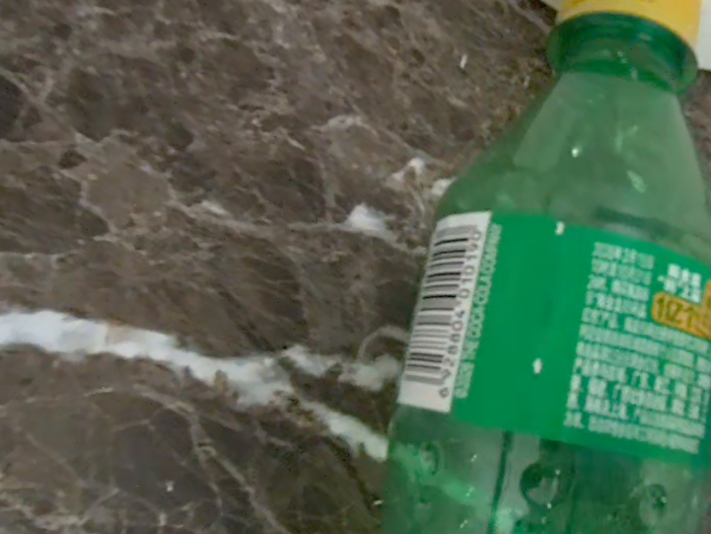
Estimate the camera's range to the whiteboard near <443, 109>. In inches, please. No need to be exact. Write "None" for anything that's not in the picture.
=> None
I'm trying to figure out if point <493, 322> or point <243, 109> is closer to the camera. Which?
=> Point <493, 322>.
Quick one: depth of the green bottle near <555, 414>, in inches? No need to be exact. Write "None" for anything that's not in the picture.
=> 4 inches.
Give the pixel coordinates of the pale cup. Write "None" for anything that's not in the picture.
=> None
